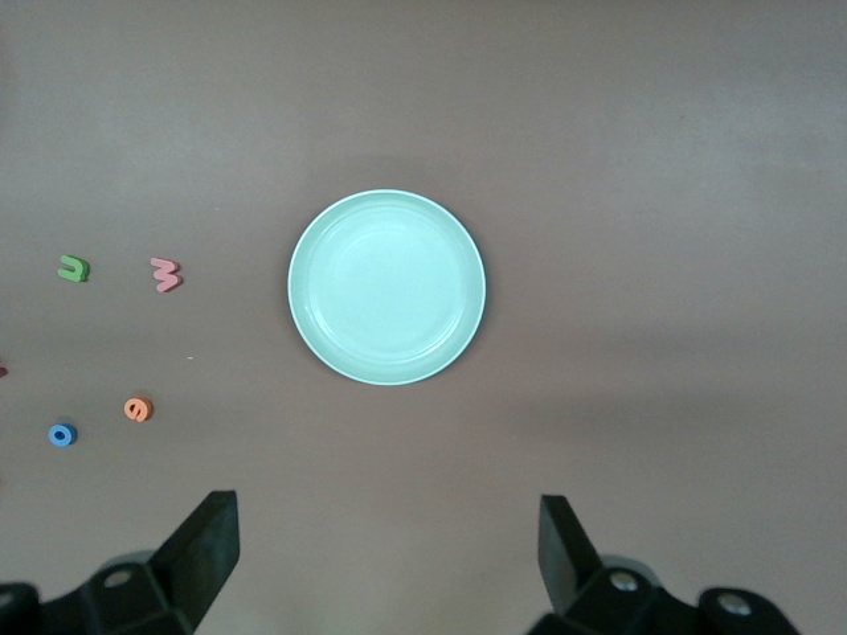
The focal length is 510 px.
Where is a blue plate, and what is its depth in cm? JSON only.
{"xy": [387, 274], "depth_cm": 53.1}
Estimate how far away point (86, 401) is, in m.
0.565
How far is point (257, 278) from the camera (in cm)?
53.9
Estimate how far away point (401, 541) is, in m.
0.595
